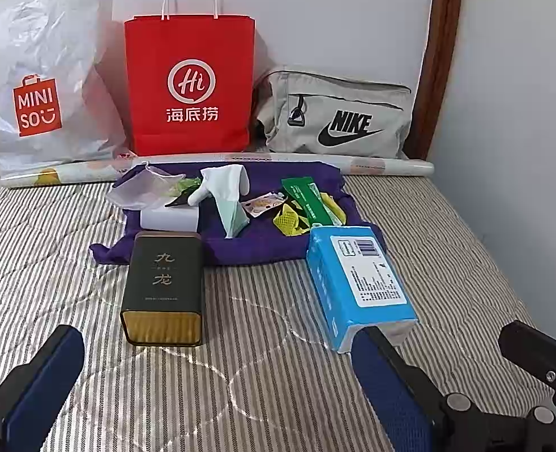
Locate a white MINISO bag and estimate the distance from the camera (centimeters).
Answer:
[48,87], 44.2 centimeters

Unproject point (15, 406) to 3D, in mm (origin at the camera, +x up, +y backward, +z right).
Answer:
(-43, -56, -60)

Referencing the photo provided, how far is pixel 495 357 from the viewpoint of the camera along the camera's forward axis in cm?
39.0

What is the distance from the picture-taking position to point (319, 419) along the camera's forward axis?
12.03 inches

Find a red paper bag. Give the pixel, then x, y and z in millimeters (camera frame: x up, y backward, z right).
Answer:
(188, 82), at (256, -568, -151)

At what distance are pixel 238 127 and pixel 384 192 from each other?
1.030 feet

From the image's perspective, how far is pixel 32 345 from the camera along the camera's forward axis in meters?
0.298

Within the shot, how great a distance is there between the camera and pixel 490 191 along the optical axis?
707mm

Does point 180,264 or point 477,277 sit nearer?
point 180,264

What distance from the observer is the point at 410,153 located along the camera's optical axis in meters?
0.936

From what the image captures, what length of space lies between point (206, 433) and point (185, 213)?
288 mm

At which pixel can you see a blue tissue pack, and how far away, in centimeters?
(360, 281), 37.9 centimeters

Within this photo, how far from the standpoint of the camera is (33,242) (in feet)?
1.380

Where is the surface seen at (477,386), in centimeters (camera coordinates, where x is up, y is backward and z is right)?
(-19.4, -35.3, 26.1)

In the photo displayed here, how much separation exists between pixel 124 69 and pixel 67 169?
0.221 meters

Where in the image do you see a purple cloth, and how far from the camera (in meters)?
(270, 235), 0.454 meters

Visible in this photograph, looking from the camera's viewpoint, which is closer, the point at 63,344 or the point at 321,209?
the point at 63,344

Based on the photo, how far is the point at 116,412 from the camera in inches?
10.68

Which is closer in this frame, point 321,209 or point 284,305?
point 284,305

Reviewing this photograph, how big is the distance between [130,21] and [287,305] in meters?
0.510

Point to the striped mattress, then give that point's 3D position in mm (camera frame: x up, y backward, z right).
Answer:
(225, 383), at (-159, -322, -49)

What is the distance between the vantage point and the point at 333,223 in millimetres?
510

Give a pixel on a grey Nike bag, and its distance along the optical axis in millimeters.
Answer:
(337, 116), 659 millimeters
